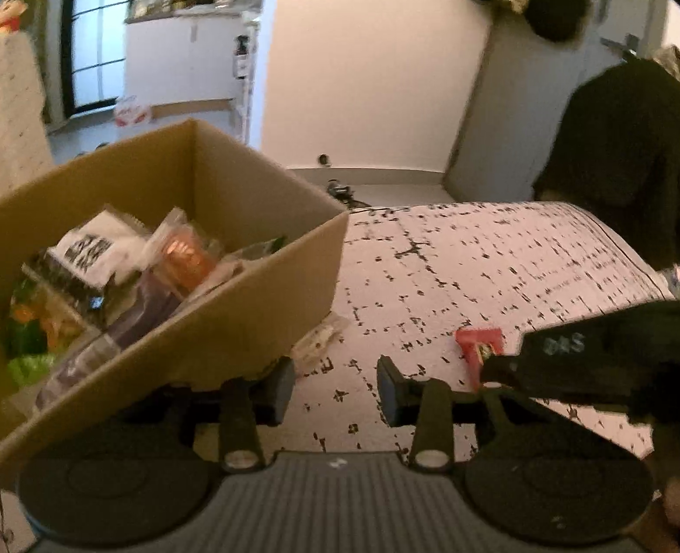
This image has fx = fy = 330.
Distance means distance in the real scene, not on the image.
The Euclidean distance from the spot at 390,316 to the spot at 337,74 measures 111.1 cm.
The spot at 406,166 appears at a camera distance of 143.2 cm.
For the spot at 337,74 versus the spot at 390,316, closer to the camera is the spot at 390,316.
The spot at 435,362 is at a depth of 20.6 cm.
In the real scene, the spot at 444,317 and the spot at 334,219 are separated by 13.5 cm, point to point.
